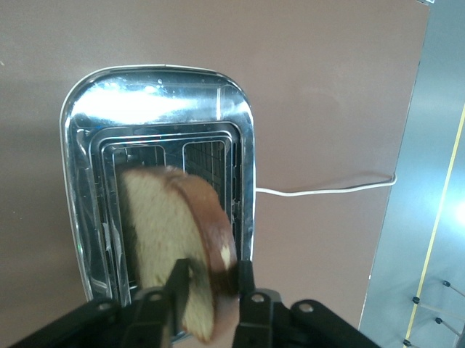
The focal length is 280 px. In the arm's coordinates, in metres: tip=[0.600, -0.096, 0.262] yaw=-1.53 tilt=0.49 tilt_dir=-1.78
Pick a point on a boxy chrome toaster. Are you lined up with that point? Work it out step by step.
Boxy chrome toaster: pixel (144, 115)
Where the gripper would land: (215, 277)
Error right in the picture ≈ -0.018 m
Error up in the picture ≈ 0.092 m
Picture right, in the arm's axes = (cos(yaw), sin(yaw)) = (cos(-1.53), sin(-1.53)) = (0.041, -0.999)
Picture up, in the arm's axes = (-sin(yaw), cos(yaw)) = (0.999, 0.041)
Move = error right × picture right + error up × picture up = -0.018 × (0.041, -0.999) + 0.092 × (0.999, 0.041) = (0.091, 0.022) m
Target = tip + move = (0.600, -0.096) + (0.091, 0.022) = (0.691, -0.074) m
Distance to move = √(0.091² + 0.022²) = 0.094 m
Lined up (within 0.02 m)? 0.094 ≥ 0.02, so no
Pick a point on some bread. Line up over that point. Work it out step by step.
Bread: pixel (173, 217)
Where the gripper would land: (215, 277)
Error right in the picture ≈ -0.018 m
Error up in the picture ≈ 0.034 m
Picture right, in the arm's axes = (cos(yaw), sin(yaw)) = (cos(-1.53), sin(-1.53)) = (0.041, -0.999)
Picture up, in the arm's axes = (-sin(yaw), cos(yaw)) = (0.999, 0.041)
Move = error right × picture right + error up × picture up = -0.018 × (0.041, -0.999) + 0.034 × (0.999, 0.041) = (0.033, 0.019) m
Target = tip + move = (0.600, -0.096) + (0.033, 0.019) = (0.633, -0.077) m
Distance to move = √(0.033² + 0.019²) = 0.038 m
Lined up to begin with (within 0.02 m)? 0.038 ≥ 0.02, so no
